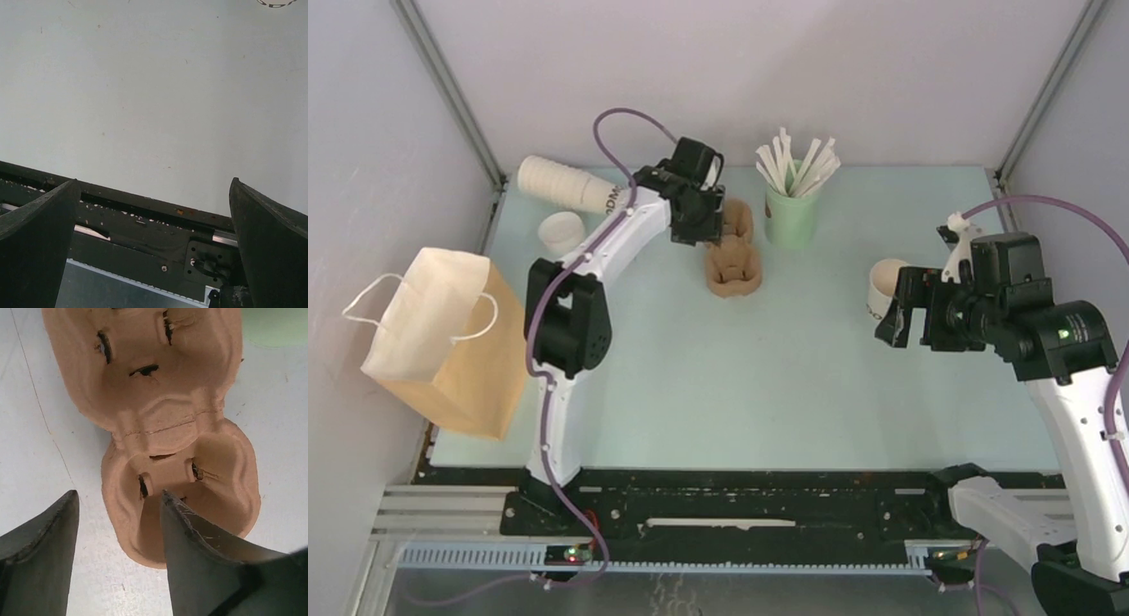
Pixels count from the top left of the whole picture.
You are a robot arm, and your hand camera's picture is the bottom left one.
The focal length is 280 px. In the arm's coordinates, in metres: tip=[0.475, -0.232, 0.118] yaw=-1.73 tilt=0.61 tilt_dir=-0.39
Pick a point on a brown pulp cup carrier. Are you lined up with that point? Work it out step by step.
Brown pulp cup carrier: pixel (156, 391)
Where the gripper would land if it went straight down: (113, 480)
Error right in the picture ≈ 0.029 m
Error up in the picture ≈ 0.053 m
Picture right, in the arm's axes = (cos(yaw), sin(yaw)) = (cos(-1.73), sin(-1.73)) = (-0.159, -0.987)
Picture up, in the arm's axes = (-sin(yaw), cos(yaw)) = (0.987, -0.159)
Move = error right × picture right + error up × picture up = 0.029 × (-0.159, -0.987) + 0.053 × (0.987, -0.159) = (0.048, -0.037) m
Target = tip + move = (0.475, -0.232) + (0.048, -0.037) = (0.523, -0.269) m
Length of the move = √(0.048² + (-0.037)²) = 0.061 m
Lined up (within 0.02 m)? 0.061 ≥ 0.02, so no
